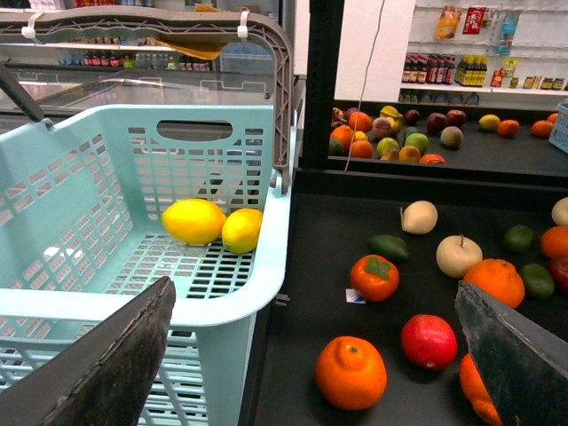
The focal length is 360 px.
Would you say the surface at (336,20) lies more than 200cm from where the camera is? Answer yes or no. No
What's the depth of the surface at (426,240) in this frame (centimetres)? 80.9cm
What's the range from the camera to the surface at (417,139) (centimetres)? 125.6cm
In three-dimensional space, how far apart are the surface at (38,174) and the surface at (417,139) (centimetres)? 117.7cm
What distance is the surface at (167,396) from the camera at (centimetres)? 24.3cm
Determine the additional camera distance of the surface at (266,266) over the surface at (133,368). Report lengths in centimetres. 10.8cm
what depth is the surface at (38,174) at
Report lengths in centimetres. 36.1cm
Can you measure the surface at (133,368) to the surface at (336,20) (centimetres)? 86.7cm
